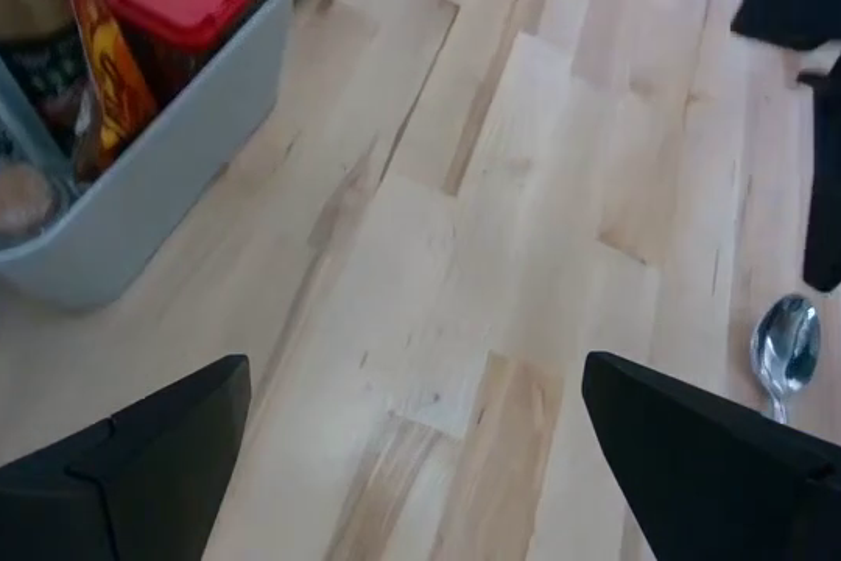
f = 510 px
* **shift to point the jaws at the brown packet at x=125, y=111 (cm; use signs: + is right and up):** -10.6, 5.2
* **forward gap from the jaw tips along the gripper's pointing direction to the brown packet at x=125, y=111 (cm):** 10.7
